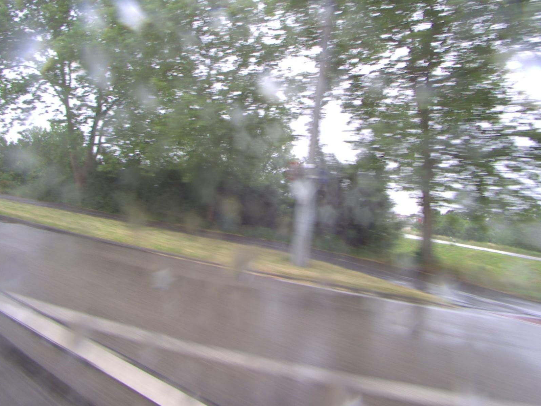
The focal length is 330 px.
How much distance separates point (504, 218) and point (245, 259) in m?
11.2

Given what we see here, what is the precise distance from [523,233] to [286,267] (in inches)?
2603

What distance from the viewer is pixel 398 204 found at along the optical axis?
719 inches

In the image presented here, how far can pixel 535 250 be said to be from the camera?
195ft

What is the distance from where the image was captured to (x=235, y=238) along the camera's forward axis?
1676 cm

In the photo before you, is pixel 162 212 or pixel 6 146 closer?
pixel 162 212

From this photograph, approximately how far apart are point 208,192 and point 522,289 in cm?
1489

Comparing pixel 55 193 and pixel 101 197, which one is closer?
pixel 101 197

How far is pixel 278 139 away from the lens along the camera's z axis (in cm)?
1322

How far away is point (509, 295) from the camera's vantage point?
11271 millimetres

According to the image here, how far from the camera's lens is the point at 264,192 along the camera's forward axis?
66.1 feet

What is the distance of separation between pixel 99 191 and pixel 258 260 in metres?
16.5

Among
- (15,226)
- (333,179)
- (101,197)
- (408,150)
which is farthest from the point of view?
(101,197)

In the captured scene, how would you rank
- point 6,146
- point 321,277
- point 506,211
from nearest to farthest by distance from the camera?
point 321,277 → point 506,211 → point 6,146

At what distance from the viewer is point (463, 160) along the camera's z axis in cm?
1443

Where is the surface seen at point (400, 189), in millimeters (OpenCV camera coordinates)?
(6053, -572, 15766)

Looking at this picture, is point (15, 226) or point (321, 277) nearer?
point (321, 277)

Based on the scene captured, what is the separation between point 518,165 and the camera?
12872mm

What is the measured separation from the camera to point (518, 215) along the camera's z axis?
48.6 feet

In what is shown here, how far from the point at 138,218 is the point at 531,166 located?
773 inches

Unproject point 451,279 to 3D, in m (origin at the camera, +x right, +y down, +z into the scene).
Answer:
(6.80, 2.78, 12.68)

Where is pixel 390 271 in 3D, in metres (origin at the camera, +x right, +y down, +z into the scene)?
(4.57, 2.51, 12.77)

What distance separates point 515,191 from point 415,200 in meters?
4.71
